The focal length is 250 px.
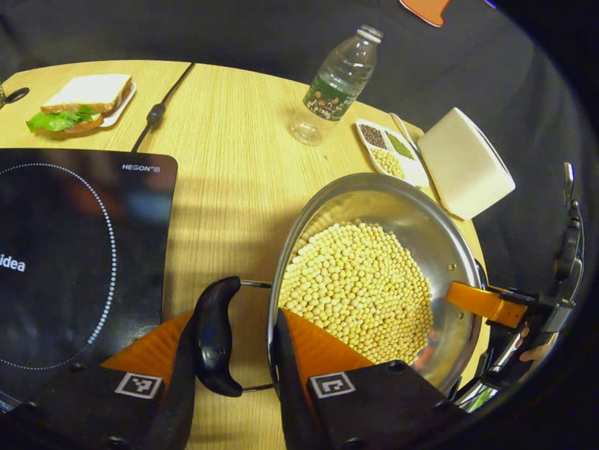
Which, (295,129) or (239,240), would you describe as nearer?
(239,240)

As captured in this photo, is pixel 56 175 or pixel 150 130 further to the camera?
pixel 150 130

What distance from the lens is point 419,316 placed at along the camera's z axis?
245 mm

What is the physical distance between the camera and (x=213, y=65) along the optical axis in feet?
1.29

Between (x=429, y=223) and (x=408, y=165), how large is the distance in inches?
9.51

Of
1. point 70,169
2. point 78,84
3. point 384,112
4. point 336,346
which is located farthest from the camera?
point 384,112

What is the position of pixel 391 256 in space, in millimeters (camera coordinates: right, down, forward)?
(106, 41, 264)

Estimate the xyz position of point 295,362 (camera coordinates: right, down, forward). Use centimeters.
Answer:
(0.2, 6.7, 9.0)

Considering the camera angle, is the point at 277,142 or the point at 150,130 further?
the point at 277,142

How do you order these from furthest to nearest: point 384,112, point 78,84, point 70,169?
point 384,112 > point 78,84 > point 70,169

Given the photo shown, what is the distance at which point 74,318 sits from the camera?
0.324 feet

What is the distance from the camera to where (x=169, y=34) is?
277 mm

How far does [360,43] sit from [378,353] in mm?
378

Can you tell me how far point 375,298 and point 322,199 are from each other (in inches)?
5.12

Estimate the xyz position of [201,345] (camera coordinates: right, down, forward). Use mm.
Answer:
(-43, 67, 97)

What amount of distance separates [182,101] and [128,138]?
11.7 centimetres

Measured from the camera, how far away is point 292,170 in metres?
0.31

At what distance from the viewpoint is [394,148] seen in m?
0.46

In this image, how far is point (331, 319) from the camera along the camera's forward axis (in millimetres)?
189

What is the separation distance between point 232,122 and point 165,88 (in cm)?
14.0

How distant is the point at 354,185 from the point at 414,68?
587 millimetres

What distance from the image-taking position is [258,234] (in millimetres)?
244

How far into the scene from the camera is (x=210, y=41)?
323 millimetres
